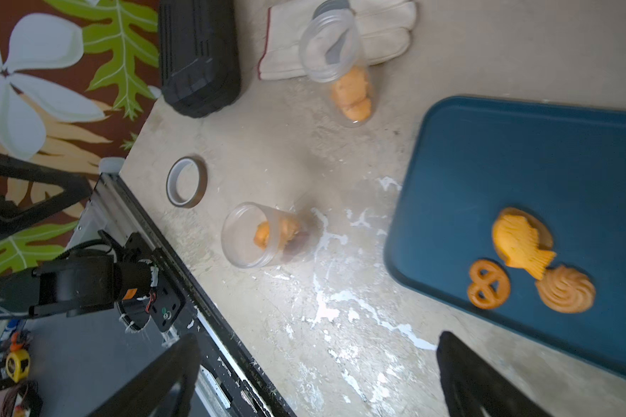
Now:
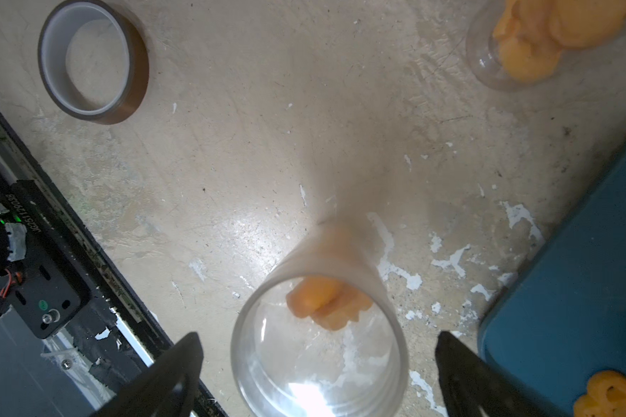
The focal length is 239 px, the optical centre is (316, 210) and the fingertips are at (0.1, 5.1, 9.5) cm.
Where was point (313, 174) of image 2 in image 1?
[281, 198]
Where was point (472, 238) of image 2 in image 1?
[367, 203]
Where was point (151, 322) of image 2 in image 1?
[214, 311]
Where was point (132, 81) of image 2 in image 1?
[200, 184]
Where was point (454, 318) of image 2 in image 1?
[373, 255]
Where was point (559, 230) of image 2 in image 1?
[405, 181]
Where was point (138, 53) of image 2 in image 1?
[202, 172]
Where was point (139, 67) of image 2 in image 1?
[203, 177]
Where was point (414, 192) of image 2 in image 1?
[331, 189]
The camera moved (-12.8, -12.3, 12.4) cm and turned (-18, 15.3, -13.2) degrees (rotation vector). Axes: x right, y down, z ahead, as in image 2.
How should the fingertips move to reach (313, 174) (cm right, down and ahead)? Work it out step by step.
Same point in image 1: (281, 198)
Lens distortion: small
Corrected for the turn = (281, 198) rotated by (18, -15.3, 13.2) degrees = (220, 97)
Shift in x = 220 − 313 = -93 px
Pixels from centre = 220 − 316 = -96 px
Depth = (focal length × move right − pixels from centre × move ahead) ÷ shift = (239 × (-12.8) − (-96) × 12.4) ÷ (-93) = (-3059.2 − (-1190.4)) ÷ (-93) = -1868.8 ÷ (-93) = 20.1 cm
Right of the camera ≈ -0.2 cm
Down from the camera ≈ -2.8 cm
From the fingertips = (right, down, depth) − fingertips = (-0.2, -2.8, 20.1) − (0.1, 5.1, 9.5) = (-0.3, -7.9, 10.6) cm
Is that point where the fingertips would close? no
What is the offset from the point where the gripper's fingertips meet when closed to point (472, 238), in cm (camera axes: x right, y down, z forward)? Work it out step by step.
Same point in image 1: (367, 203)
Lens distortion: small
Corrected for the turn = (367, 203) rotated by (18, -15.3, 13.2) degrees = (313, 131)
Shift in x = 313 − 472 = -159 px
Pixels from centre = 313 − 316 = -3 px
Depth = (focal length × move right − pixels from centre × move ahead) ÷ shift = (239 × (-12.8) − (-3) × 12.4) ÷ (-159) = (-3059.2 − (-37.2)) ÷ (-159) = -3022 ÷ (-159) = 19.0 cm
Right of the camera = (x − centre x) × depth ÷ focal length = (472 − 316) × 19.0 ÷ 239 = 12.4 cm
Down from the camera = (y − centre y) × depth ÷ focal length = (238 − 210) × 19.0 ÷ 239 = 2.2 cm
From the fingertips = (right, down, depth) − fingertips = (12.4, 2.2, 19.0) − (0.1, 5.1, 9.5) = (12.3, -2.9, 9.5) cm
Is that point where the fingertips would close? no
